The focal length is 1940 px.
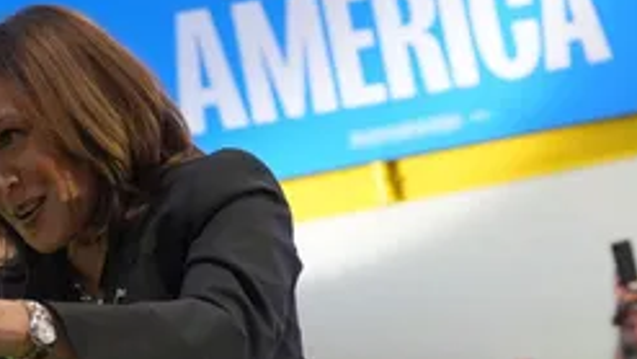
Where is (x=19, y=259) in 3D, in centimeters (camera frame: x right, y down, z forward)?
(-30, 8, 194)

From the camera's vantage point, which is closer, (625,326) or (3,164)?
(3,164)

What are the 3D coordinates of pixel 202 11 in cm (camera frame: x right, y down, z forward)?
(-42, -60, 710)

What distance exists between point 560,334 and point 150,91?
16.9 ft

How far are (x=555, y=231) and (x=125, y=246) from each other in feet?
17.3

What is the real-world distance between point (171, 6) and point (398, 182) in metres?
1.04

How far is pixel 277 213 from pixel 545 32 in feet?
17.8

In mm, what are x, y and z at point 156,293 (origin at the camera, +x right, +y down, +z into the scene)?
(-144, 101, 1733)

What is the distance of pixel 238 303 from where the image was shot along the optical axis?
1.62m

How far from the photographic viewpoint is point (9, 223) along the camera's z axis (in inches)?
73.9

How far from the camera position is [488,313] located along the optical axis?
691cm

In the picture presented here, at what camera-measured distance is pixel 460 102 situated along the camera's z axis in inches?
279

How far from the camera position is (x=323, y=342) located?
6.98 m

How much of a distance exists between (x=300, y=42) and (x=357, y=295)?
94 cm

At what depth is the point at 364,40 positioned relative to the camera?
280 inches

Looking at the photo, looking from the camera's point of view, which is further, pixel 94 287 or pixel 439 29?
pixel 439 29

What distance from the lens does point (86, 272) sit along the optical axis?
1870 millimetres

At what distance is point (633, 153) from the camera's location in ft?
23.1

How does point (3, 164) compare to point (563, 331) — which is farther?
point (563, 331)

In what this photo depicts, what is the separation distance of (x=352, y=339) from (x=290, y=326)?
5.24 metres

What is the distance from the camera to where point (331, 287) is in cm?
698
